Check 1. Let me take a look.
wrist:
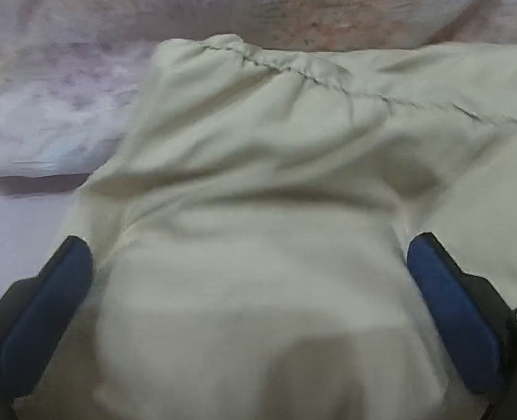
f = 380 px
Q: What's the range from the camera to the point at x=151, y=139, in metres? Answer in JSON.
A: {"result_m": 0.121}
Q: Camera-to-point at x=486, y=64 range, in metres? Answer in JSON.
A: {"result_m": 0.113}
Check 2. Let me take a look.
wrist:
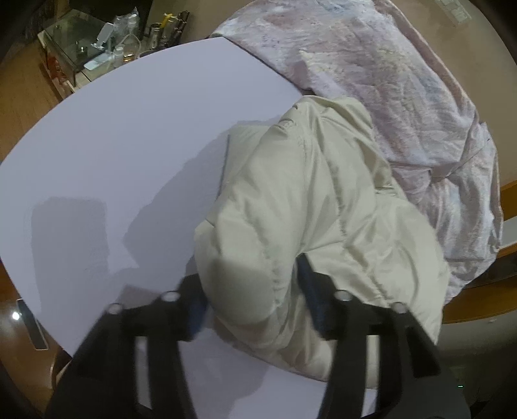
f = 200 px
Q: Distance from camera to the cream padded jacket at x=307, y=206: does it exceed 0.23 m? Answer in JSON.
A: {"result": false}
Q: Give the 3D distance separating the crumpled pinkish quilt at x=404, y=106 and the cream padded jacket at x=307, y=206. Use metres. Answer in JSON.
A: {"result_m": 0.348}
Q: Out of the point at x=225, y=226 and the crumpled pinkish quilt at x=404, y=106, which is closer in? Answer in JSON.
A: {"result": "point at x=225, y=226"}
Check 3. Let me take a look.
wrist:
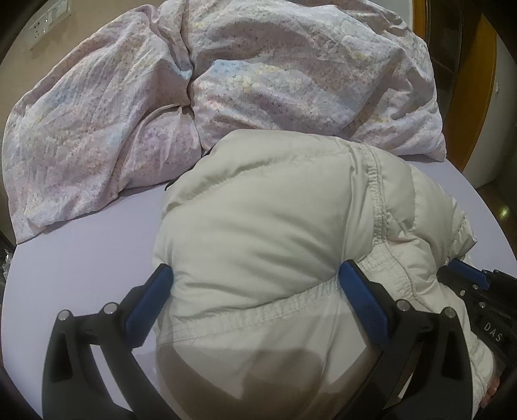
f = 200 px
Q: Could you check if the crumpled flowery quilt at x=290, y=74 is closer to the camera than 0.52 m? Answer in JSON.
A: {"result": true}
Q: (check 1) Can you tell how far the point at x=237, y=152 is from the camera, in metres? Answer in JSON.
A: {"result_m": 0.120}
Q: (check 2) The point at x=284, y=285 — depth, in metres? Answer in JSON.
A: {"result_m": 0.100}
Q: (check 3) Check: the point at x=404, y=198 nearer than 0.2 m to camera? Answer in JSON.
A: {"result": true}
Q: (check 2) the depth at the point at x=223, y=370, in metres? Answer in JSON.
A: {"result_m": 0.131}
